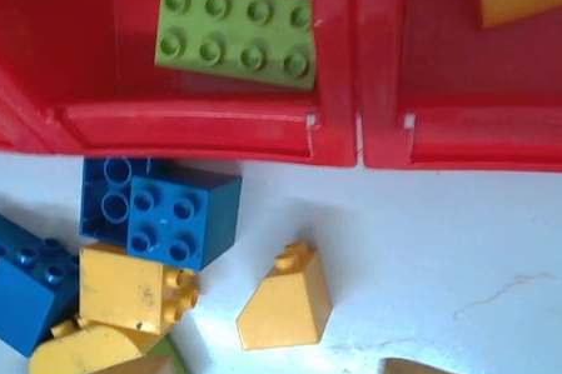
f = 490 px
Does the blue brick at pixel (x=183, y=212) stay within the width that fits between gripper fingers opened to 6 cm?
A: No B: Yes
B

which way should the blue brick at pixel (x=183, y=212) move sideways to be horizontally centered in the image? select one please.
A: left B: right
B

